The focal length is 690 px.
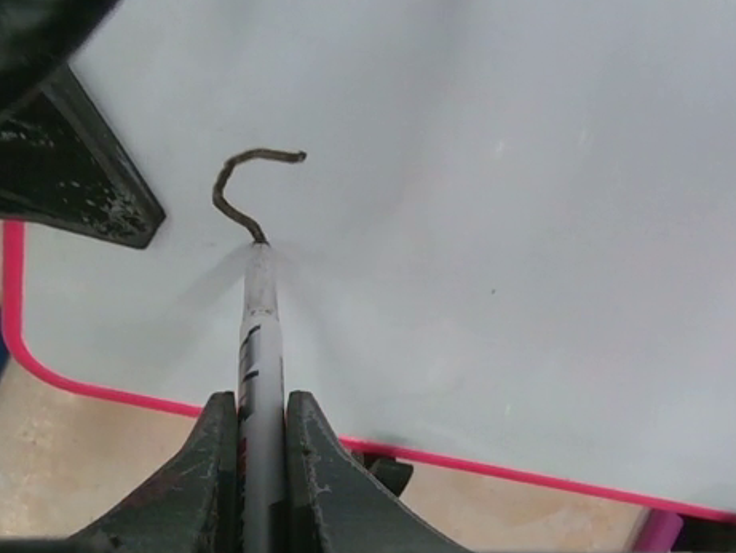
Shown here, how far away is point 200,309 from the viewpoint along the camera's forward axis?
0.195m

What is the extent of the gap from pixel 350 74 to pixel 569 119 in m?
0.050

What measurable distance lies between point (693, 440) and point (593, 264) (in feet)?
0.324

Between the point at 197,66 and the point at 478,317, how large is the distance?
105 mm

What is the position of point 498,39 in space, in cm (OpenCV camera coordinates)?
(2.6, -4.8, 14.7)

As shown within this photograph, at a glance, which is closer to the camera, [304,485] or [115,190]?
[304,485]

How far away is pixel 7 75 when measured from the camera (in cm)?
6.2

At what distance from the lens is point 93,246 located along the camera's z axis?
6.96 inches

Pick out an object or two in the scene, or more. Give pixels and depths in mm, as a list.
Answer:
- white marker [261, 338]: 155 mm
- small dark hook-shaped stroke [219, 189]: 168 mm

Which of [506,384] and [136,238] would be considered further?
[506,384]

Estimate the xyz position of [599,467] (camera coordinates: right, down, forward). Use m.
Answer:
(0.084, 0.070, 0.260)

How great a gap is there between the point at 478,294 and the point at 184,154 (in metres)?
0.089

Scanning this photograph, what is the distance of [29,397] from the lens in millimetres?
229

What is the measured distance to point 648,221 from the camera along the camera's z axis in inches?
7.20

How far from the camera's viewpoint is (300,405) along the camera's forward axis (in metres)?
0.122

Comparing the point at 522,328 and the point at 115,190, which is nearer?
the point at 115,190

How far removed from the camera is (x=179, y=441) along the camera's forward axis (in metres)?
0.245

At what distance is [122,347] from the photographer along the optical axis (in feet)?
0.669
